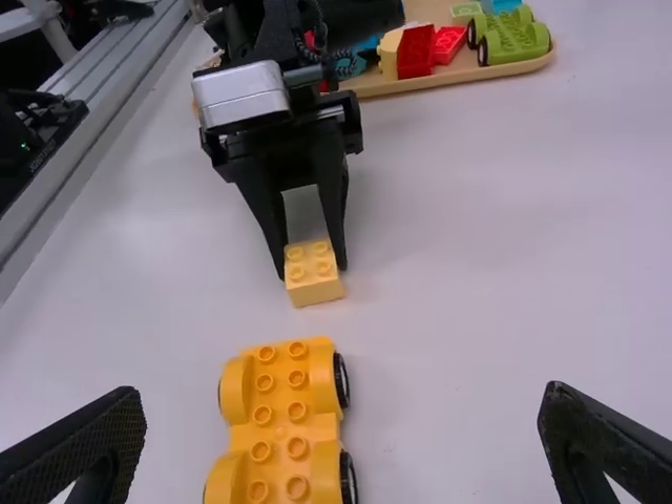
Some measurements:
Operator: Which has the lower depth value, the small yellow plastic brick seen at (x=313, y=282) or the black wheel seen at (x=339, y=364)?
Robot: the black wheel
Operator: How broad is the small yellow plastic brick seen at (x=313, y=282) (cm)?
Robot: 3.2 centimetres
